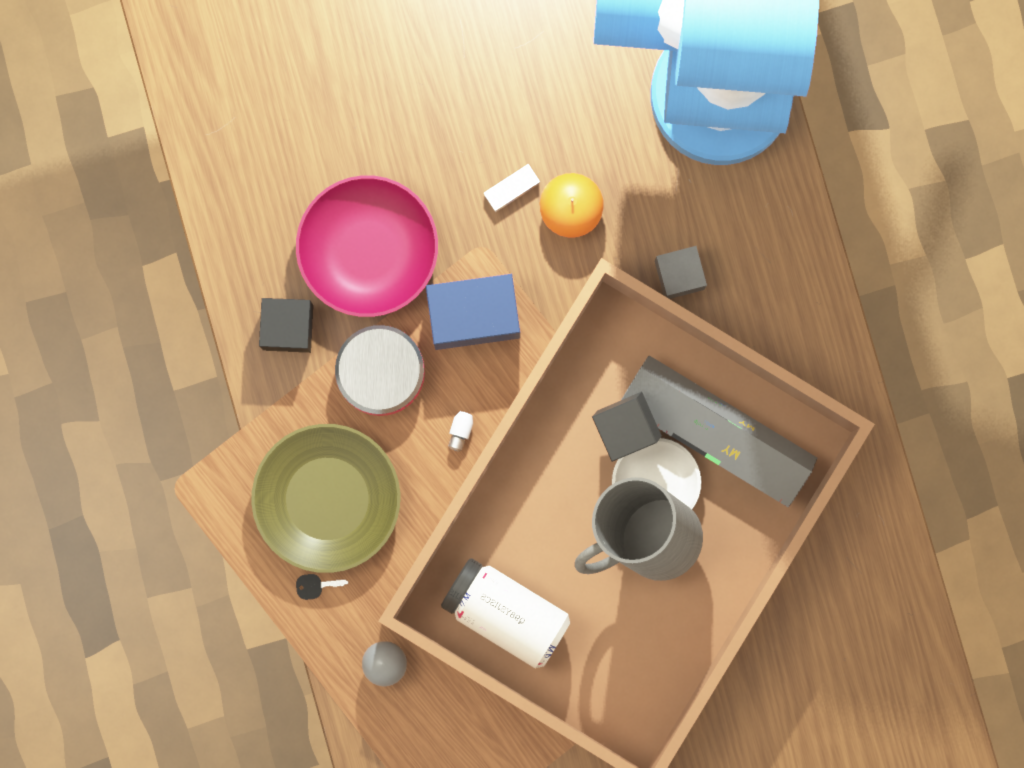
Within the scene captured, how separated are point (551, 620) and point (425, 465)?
0.200m

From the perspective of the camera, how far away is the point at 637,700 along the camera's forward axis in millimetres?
2749

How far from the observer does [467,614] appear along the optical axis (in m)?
2.703

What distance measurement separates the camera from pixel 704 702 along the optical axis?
8.783 ft

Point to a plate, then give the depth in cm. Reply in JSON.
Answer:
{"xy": [325, 498], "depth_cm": 276.3}

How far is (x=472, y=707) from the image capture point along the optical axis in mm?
2751

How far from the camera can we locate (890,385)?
12.202 feet

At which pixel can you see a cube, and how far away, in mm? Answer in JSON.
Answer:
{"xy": [626, 426], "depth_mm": 2688}

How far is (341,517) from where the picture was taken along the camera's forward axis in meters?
2.762

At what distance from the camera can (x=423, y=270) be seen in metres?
2.765

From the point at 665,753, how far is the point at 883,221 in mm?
1246

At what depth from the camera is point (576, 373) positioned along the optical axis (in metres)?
2.774

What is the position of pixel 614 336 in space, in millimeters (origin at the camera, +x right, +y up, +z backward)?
(99, 46, -2777)

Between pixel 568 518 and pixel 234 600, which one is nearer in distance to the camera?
pixel 568 518

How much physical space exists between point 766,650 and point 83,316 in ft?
4.274

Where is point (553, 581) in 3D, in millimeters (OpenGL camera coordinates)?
(40, -189, -2758)

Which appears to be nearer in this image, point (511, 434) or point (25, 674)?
point (511, 434)

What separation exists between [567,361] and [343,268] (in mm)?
234
